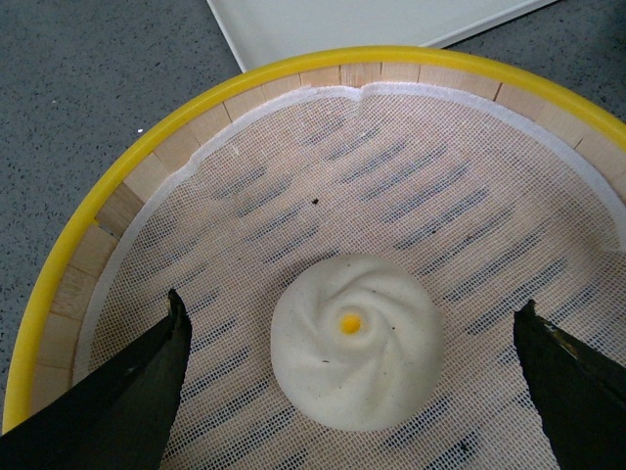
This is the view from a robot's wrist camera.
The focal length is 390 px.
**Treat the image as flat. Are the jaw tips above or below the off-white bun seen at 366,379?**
Above.

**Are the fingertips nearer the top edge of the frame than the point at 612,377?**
Yes.

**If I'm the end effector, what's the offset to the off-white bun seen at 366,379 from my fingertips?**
0.2in to the right, 0.7in down, 0.1in back.

